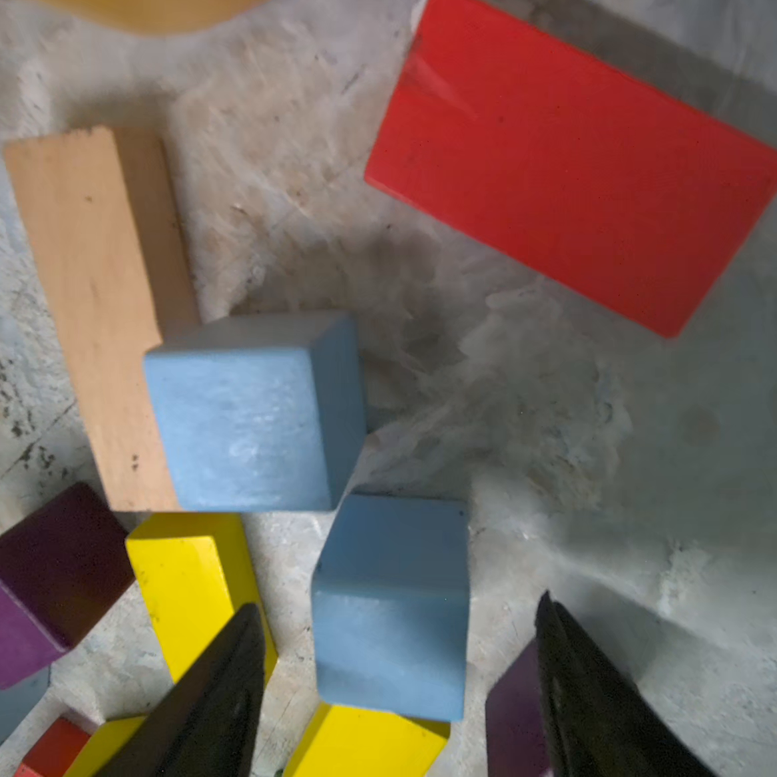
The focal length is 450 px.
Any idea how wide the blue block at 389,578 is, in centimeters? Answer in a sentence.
Edge to edge, the blue block at 389,578 spans 3.0 cm.

